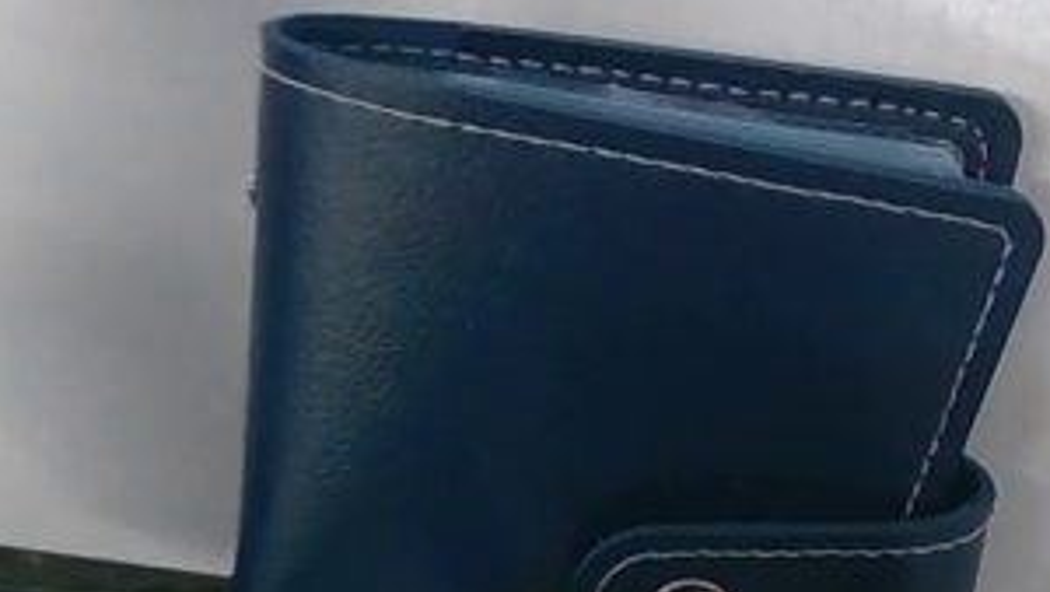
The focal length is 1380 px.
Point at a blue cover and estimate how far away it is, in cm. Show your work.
Pixel: (624, 324)
Endpoints: (251, 429), (985, 511)
Span in pixels = √((985 - 251)² + (511 - 429)²) = 739 px
Real span ≈ 7.8 cm
Distance from the camera = focal length × real span / span in pixels = 1380 × 7.8 / 739 = 14.6 cm
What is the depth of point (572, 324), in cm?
13.7
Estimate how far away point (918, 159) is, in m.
0.139
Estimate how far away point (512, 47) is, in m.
0.155
